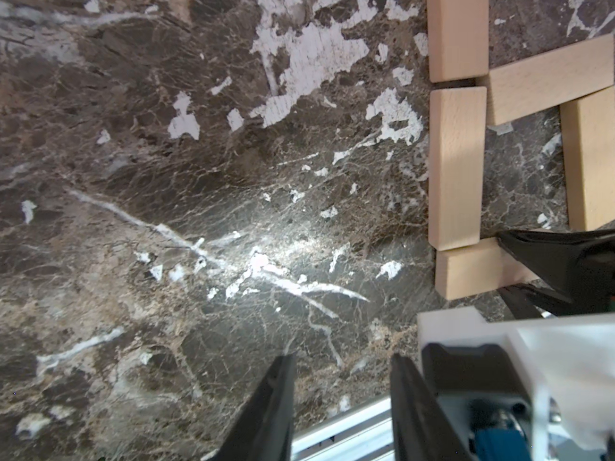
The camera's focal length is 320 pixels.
the side block located at 590,158 lateral position vs fingertips:
162 mm right
the side block located at 590,158 approach-axis distance ahead of gripper:
135 mm
sensor-to-bottom block located at 469,274 distance:
206 mm
Wrist image vertical direction from the tool axis for the side block located at 590,158:
up
the bottom block located at 469,274 L-R distance from jaws:
81 mm right
